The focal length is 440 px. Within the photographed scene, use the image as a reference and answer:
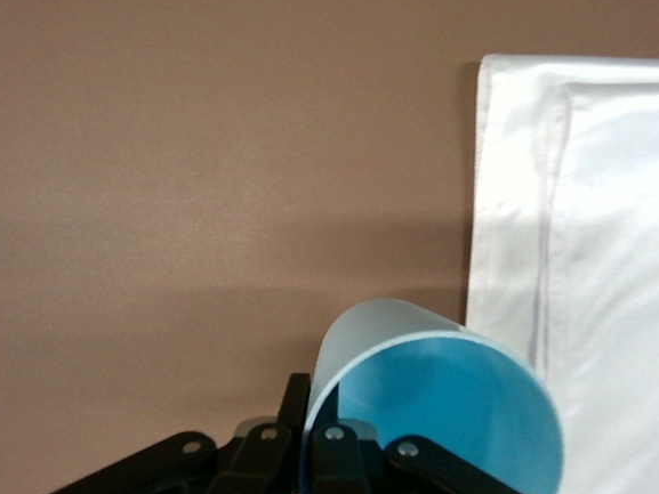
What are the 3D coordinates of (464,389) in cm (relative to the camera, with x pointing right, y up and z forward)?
(5.6, -6.0, 18.3)

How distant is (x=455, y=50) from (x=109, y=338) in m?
0.259

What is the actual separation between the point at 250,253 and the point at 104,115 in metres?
0.114

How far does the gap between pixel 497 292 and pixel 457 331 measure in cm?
13.4

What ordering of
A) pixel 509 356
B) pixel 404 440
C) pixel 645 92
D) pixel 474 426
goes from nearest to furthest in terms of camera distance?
pixel 404 440 < pixel 509 356 < pixel 474 426 < pixel 645 92

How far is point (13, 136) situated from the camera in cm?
25.3

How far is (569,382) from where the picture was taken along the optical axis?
0.835 feet

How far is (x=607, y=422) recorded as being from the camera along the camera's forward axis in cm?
25.6

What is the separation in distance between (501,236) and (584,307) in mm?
64

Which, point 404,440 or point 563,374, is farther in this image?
point 563,374

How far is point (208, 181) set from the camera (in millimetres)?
254

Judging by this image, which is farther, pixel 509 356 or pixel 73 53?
pixel 73 53

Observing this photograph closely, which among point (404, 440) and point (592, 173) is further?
point (592, 173)

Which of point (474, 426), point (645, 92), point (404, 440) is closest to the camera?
point (404, 440)

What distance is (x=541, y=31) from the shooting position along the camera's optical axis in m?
0.251

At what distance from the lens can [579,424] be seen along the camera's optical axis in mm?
256

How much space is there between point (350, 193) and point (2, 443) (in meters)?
0.246

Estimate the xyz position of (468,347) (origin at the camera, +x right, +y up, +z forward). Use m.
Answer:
(0.058, -0.042, 0.184)

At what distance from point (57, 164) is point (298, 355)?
0.175 m

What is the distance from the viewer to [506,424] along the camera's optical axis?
0.155 m

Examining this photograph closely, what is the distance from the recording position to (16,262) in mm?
255

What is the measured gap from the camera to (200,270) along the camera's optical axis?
0.838ft

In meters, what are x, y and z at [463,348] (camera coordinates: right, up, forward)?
(0.057, -0.043, 0.187)
